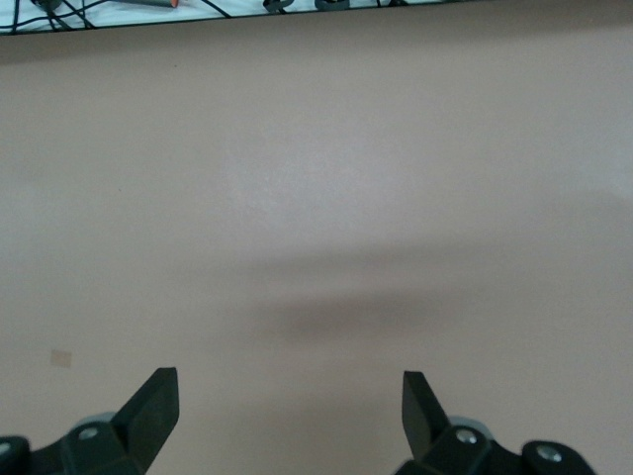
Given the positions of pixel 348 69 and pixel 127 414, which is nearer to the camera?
pixel 127 414

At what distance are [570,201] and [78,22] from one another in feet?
2.383

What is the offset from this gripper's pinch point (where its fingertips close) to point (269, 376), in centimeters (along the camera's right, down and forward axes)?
(-6.1, 13.9, 38.9)

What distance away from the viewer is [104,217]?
0.539 m

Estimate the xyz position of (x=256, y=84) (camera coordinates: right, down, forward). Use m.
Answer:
(-0.086, -0.213, 0.526)

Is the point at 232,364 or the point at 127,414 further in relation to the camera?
the point at 232,364

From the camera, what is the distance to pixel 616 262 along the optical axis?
21.35 inches

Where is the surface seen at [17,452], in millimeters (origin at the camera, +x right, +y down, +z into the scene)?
(-78, 55, 98)

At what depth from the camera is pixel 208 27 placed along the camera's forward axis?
52.1cm

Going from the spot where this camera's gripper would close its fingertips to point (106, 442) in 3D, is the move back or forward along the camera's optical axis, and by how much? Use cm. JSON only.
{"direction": "back", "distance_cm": 6.2}

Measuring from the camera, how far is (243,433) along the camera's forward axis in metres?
0.558

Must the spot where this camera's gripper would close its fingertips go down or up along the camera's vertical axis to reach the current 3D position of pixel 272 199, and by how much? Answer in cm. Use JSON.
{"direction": "up", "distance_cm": 11.5}

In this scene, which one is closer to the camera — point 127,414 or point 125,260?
point 127,414

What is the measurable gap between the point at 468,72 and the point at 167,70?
0.416m

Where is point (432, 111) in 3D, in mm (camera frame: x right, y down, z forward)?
(158, -177, 529)

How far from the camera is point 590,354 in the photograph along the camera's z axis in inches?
21.69

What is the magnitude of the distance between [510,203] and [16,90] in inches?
27.90

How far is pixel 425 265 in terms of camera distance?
1.783 feet

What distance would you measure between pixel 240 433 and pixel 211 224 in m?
0.310

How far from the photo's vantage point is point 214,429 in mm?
558

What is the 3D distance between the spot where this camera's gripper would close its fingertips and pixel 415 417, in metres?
0.057

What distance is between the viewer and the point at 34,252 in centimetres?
54.1

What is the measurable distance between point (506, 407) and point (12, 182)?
0.780 meters

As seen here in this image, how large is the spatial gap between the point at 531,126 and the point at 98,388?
72.5 cm

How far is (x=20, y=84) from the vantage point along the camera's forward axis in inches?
20.75
